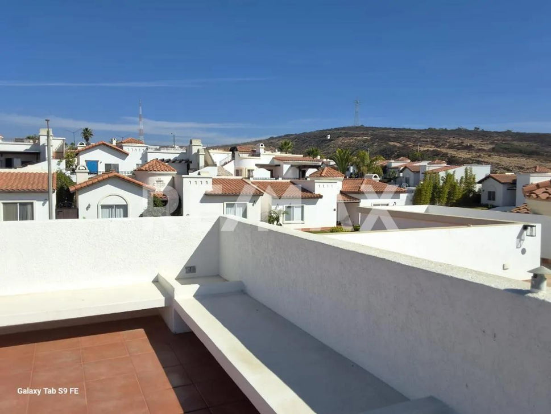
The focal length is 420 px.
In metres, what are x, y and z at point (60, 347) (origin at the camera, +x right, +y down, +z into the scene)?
(-3.10, 2.02, 5.99)

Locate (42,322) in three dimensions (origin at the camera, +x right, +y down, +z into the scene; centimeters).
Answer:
(-340, 168, 608)

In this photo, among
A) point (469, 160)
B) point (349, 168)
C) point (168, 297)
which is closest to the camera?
point (168, 297)

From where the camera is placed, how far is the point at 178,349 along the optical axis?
6.02 meters

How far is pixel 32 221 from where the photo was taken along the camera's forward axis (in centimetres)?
674

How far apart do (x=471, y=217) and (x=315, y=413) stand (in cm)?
1067

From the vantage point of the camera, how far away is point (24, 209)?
20703 millimetres

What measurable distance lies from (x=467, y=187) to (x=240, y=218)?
4510 centimetres

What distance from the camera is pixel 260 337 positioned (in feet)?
15.9

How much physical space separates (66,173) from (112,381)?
30.2m

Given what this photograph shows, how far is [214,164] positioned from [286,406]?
3776 centimetres

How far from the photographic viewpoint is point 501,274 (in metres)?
10.0

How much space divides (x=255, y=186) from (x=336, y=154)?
822 inches

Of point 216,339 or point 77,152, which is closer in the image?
point 216,339

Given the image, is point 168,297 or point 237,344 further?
point 168,297

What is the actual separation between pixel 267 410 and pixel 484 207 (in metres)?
45.5

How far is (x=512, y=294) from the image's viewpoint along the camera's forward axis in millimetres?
2488

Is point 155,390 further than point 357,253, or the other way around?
point 155,390

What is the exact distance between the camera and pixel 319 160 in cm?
4769

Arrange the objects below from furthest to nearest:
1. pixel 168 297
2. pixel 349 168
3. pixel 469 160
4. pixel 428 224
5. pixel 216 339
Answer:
pixel 469 160 > pixel 349 168 > pixel 428 224 > pixel 168 297 > pixel 216 339

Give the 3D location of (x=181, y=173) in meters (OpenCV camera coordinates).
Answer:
(-8.91, -3.13, 39.44)

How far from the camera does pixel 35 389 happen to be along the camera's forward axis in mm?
4762

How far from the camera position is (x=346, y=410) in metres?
3.25
